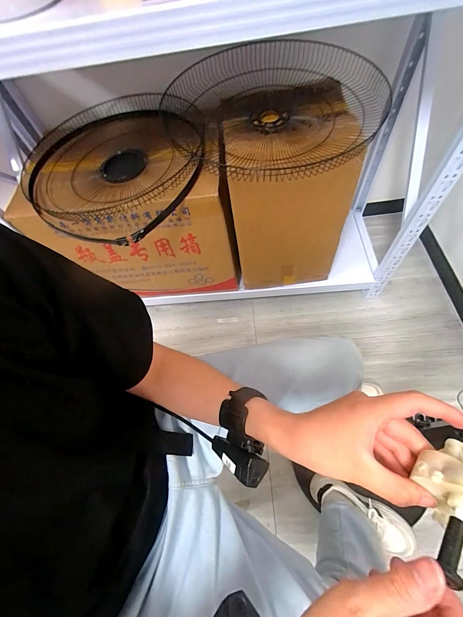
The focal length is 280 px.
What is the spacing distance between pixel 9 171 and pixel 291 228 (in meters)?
0.880

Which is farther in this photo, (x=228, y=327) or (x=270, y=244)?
(x=228, y=327)

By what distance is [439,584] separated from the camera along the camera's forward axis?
0.153m

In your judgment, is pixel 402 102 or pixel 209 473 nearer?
pixel 209 473

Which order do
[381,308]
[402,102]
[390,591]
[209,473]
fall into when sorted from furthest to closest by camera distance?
[381,308]
[402,102]
[209,473]
[390,591]

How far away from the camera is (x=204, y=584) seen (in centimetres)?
36.9

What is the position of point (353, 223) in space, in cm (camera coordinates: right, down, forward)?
(54.6, -38.1, 124.1)

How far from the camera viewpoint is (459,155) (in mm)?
595

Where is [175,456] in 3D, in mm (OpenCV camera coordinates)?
(-83, 218, 409)

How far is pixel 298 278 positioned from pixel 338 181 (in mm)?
458

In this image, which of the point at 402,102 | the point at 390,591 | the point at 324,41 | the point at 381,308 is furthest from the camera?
the point at 381,308

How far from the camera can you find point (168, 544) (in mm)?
373

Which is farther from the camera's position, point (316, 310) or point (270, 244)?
point (316, 310)

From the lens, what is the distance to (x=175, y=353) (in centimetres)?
38.8

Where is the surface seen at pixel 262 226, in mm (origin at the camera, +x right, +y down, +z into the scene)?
(88, -230, 782)

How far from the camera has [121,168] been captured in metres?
0.786

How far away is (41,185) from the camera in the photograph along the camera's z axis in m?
0.782

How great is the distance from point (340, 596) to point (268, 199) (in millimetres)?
677

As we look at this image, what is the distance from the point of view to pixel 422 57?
740 millimetres

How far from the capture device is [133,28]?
0.422 metres

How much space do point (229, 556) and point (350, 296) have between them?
100.9 centimetres

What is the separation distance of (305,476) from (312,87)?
1069 mm

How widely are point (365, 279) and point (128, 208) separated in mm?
846
